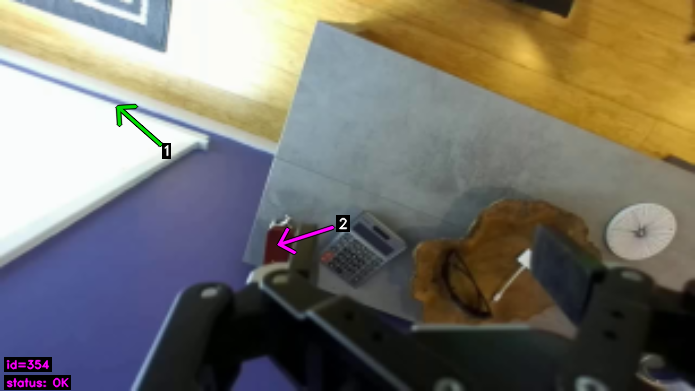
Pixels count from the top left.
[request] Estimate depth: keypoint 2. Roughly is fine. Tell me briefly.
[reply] Estimated at 68cm.
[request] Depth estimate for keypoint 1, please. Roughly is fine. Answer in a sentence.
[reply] I'd estimate 132cm.
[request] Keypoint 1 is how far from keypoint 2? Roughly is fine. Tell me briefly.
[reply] Around 98cm.
